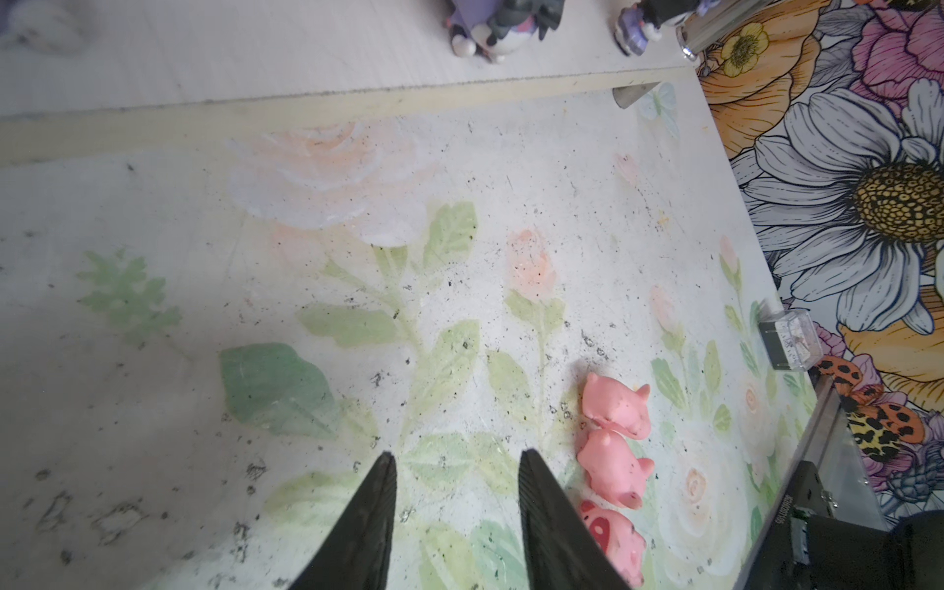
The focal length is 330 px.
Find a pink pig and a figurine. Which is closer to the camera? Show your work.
Pink pig: at (614, 406), depth ≈ 20.1 cm
Figurine: at (614, 533), depth ≈ 17.6 cm
Comparison: 17.6 < 20.1
Answer: figurine
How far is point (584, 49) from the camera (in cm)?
19.6
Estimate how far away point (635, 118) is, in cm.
35.7
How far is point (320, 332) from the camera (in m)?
0.149
